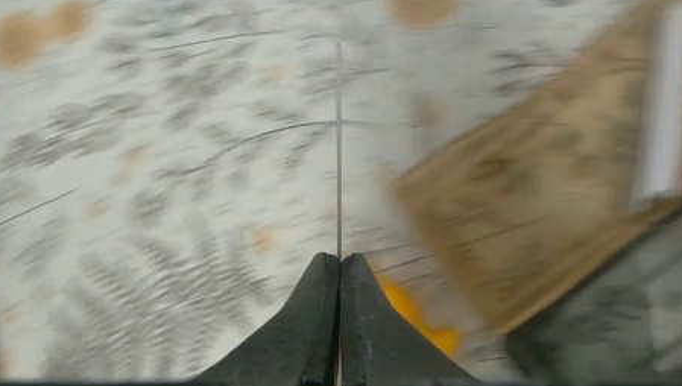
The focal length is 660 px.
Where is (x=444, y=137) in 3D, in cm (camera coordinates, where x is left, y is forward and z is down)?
(-5.6, 35.6, -3.0)

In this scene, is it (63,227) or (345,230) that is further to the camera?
(63,227)

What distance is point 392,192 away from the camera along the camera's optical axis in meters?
0.36

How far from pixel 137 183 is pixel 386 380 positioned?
0.34 m

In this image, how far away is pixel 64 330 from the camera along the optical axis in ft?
1.29

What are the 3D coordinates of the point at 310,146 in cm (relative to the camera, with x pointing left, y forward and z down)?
(1.7, 37.2, -2.6)

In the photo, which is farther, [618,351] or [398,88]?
[398,88]

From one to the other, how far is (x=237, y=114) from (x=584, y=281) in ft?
0.69

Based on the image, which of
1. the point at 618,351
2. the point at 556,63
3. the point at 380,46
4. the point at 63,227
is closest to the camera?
the point at 618,351

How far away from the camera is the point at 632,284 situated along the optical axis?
1.078ft

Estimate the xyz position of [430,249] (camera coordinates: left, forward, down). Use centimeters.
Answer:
(-4.8, 35.1, 3.0)

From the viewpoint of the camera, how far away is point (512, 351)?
33.6 centimetres

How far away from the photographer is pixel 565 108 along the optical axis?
1.127ft

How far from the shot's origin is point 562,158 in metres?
0.34

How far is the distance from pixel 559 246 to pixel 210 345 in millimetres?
198

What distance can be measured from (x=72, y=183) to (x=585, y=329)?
30.6 centimetres

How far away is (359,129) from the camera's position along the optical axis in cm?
36.7

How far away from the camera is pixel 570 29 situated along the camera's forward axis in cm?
34.7

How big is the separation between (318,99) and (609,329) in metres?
0.20

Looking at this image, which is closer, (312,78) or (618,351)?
(618,351)

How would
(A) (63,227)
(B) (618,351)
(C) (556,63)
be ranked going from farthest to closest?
(A) (63,227)
(C) (556,63)
(B) (618,351)

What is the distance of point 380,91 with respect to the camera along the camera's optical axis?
0.37 metres

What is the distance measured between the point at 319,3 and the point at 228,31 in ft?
0.19
